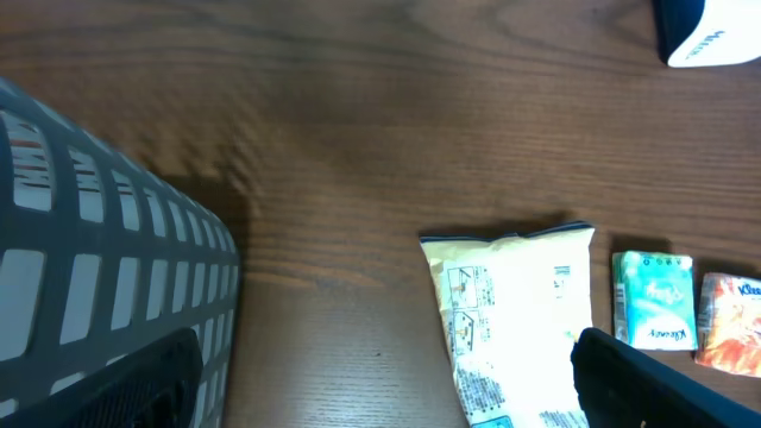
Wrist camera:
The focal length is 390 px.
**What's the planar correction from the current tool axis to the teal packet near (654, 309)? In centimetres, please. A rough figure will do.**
21 centimetres to the right, then 12 centimetres down.

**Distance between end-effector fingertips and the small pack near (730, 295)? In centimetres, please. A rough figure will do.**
34 centimetres.

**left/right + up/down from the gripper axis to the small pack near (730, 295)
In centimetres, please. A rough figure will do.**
27 centimetres to the right, then 11 centimetres down.

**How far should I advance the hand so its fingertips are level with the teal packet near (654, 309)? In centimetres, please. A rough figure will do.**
16 centimetres.

